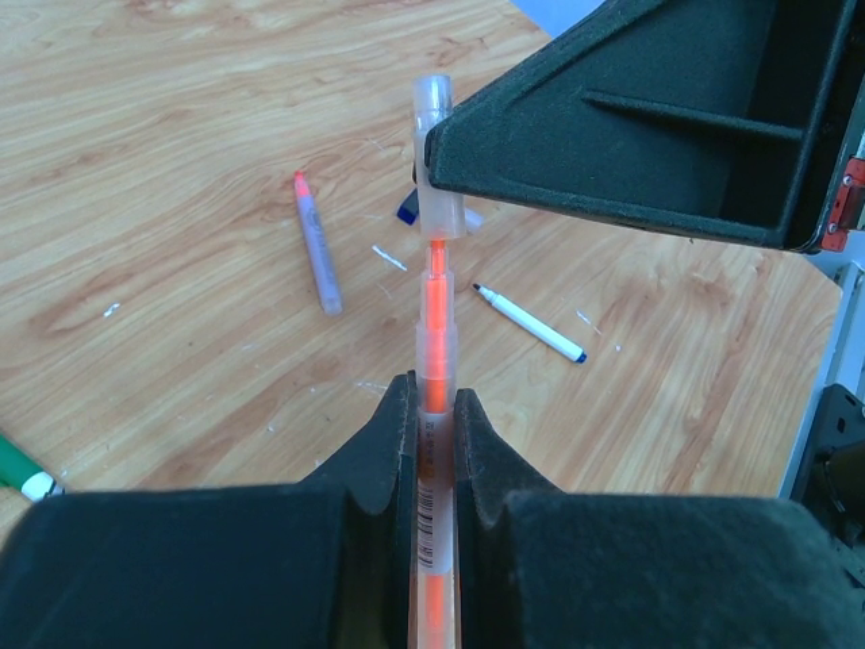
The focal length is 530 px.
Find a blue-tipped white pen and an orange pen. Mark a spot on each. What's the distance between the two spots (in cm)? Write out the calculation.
Blue-tipped white pen: at (530, 322), depth ≈ 34.3 cm
Orange pen: at (437, 338), depth ≈ 12.5 cm
Gap in the image plane ≈ 5.9 cm
Depth gap = 34.3 − 12.5 = 21.8 cm
Distance = √(gap in the image plane² + depth gap²) = √(5.9² + 21.8²) = 22.6 cm
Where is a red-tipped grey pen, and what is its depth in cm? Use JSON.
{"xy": [314, 248], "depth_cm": 30.9}
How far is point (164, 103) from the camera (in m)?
0.333
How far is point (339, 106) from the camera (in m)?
0.392
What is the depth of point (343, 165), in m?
0.363
